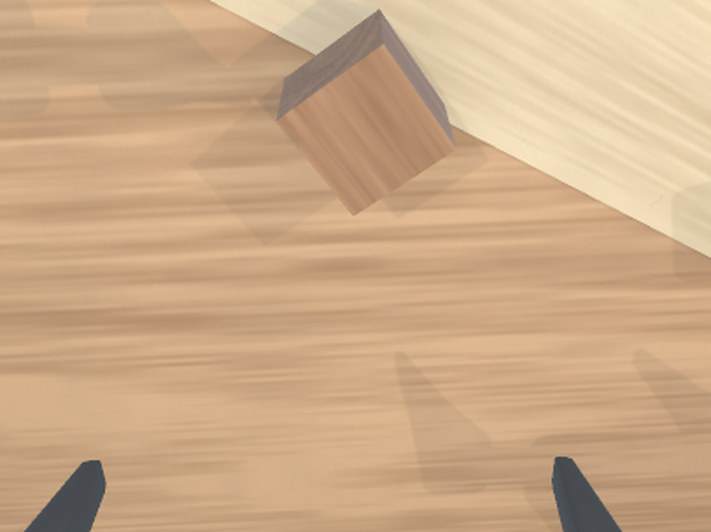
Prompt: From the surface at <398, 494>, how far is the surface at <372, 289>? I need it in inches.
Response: Roughly 4.4 inches.

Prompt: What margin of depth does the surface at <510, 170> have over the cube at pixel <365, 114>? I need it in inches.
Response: Roughly 2.0 inches.

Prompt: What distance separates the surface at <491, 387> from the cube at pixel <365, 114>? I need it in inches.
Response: Roughly 5.9 inches.

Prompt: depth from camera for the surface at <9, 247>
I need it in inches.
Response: Roughly 12.2 inches.

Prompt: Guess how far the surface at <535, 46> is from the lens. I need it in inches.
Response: Roughly 10.6 inches.

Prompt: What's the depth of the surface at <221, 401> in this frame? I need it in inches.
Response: Roughly 13.7 inches.

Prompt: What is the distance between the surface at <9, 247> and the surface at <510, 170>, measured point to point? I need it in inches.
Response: Roughly 7.2 inches.

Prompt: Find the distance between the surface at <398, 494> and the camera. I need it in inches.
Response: Roughly 14.8 inches.

